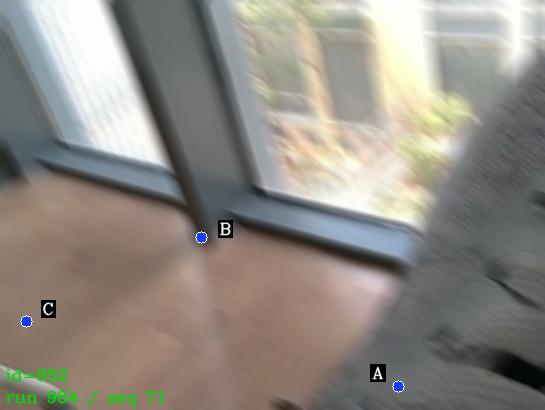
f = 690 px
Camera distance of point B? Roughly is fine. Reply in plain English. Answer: I'd estimate 1.6 metres.
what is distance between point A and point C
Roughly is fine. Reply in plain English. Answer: That's roughly 1.5 metres.
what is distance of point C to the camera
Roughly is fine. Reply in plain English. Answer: Roughly 1.4 metres.
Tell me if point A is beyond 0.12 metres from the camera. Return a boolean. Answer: false
